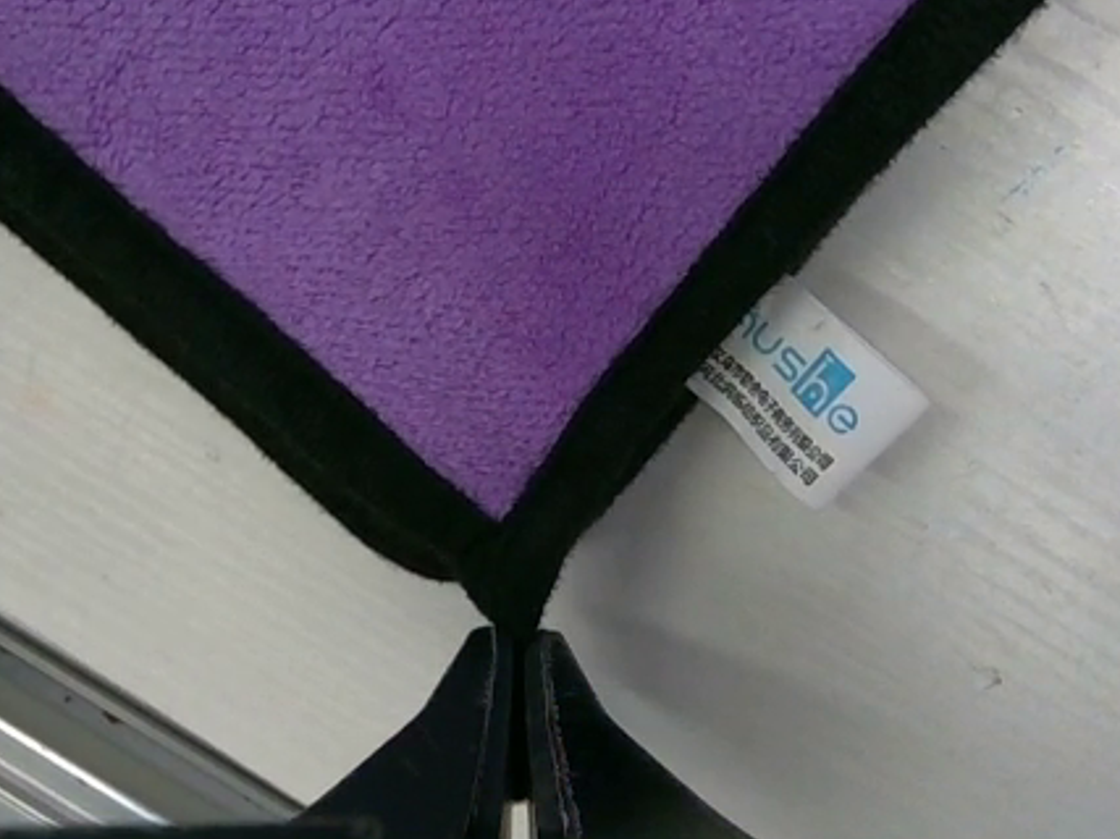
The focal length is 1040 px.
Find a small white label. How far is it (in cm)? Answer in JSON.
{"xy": [798, 384], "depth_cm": 14.3}
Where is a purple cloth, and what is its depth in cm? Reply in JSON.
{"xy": [452, 124], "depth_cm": 13.9}
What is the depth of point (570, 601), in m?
0.17
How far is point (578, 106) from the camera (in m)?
0.14
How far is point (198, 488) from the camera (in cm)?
18.1
